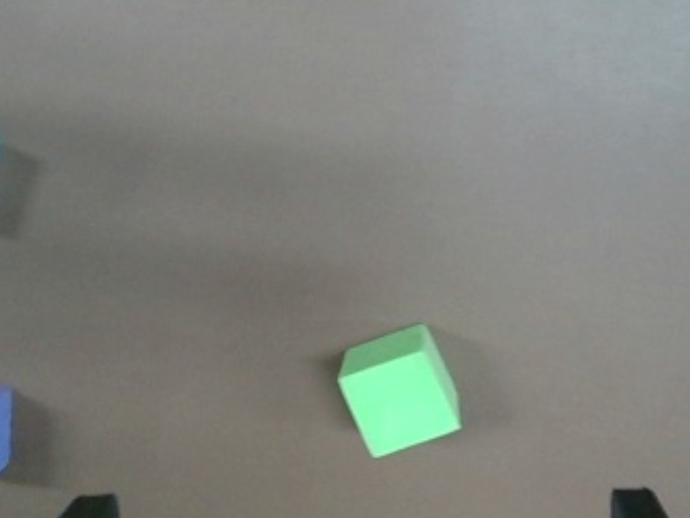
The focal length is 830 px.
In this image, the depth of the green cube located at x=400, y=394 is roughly 21.2 inches.
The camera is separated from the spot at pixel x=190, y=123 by 22.7 inches.
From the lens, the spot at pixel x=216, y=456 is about 24.9 inches away.
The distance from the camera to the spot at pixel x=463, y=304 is 22.9 inches.
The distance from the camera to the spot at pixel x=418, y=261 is 22.8 inches.
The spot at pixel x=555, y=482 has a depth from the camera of 23.8 inches.
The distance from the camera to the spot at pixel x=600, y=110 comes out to 21.2 inches.
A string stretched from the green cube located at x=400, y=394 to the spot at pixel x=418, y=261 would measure 3.7 inches.
